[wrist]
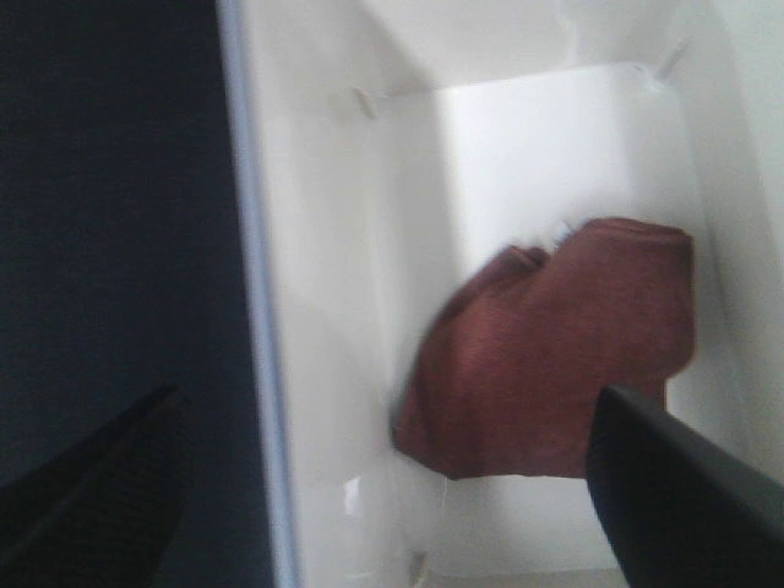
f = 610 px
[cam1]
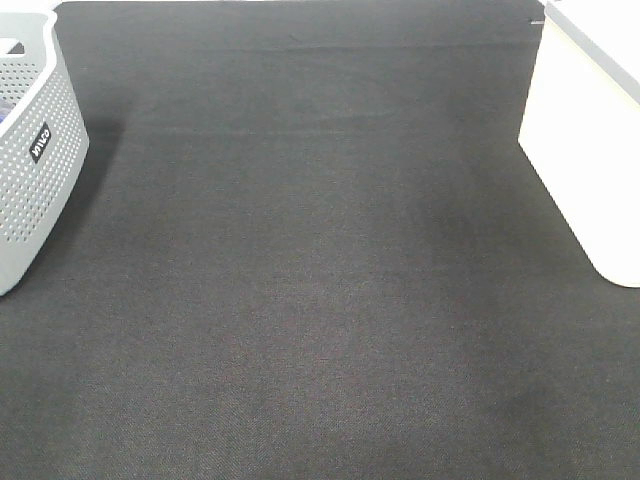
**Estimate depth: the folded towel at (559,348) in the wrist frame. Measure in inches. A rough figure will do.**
15 inches

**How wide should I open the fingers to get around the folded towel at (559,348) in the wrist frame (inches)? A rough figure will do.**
7 inches

